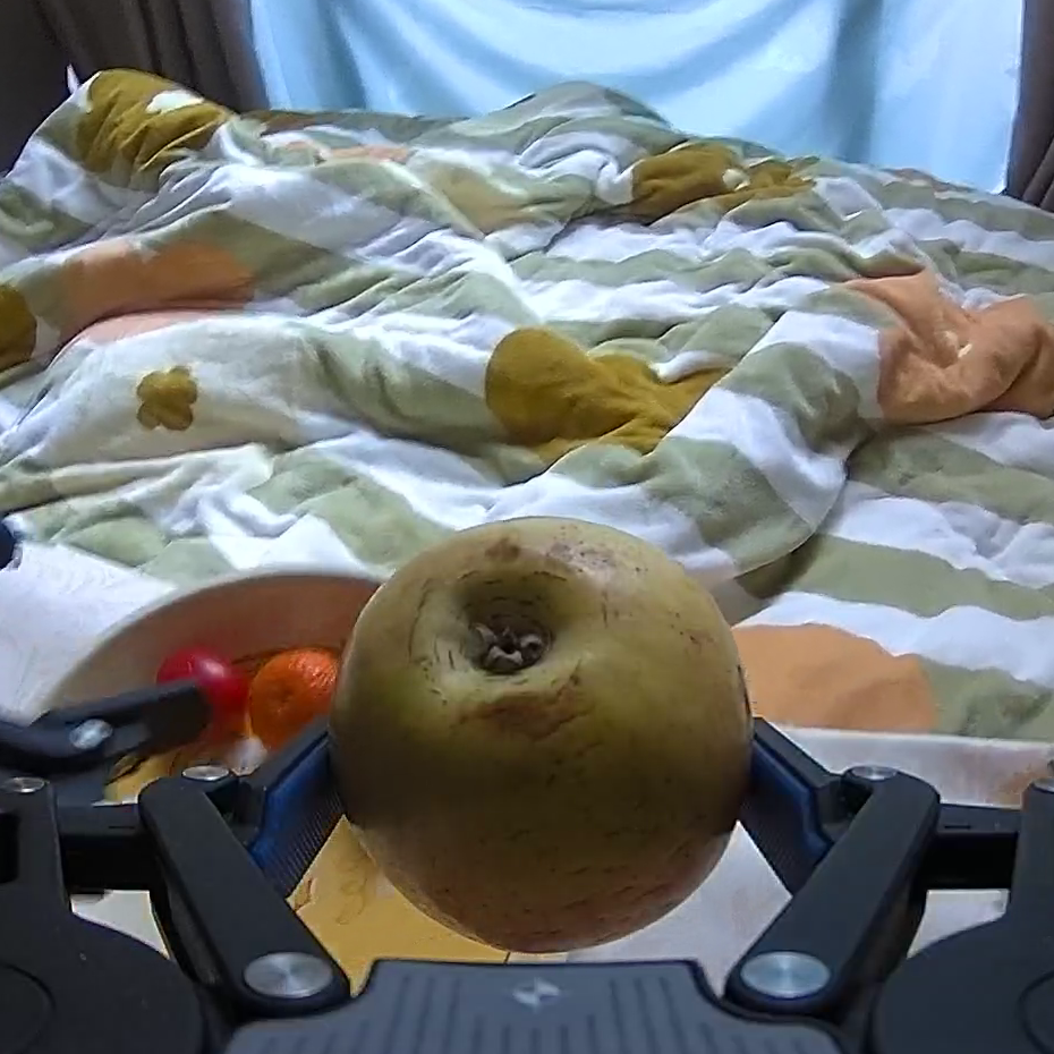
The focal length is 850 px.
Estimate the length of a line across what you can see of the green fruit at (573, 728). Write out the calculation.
Real size ≈ 5.6 cm
Edges: (336, 776), (744, 694)
Apparent size = √((744 − 336)² + (776 − 694)²) = 416 px
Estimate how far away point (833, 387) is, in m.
0.598
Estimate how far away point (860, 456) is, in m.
0.620
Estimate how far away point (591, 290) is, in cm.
81.2
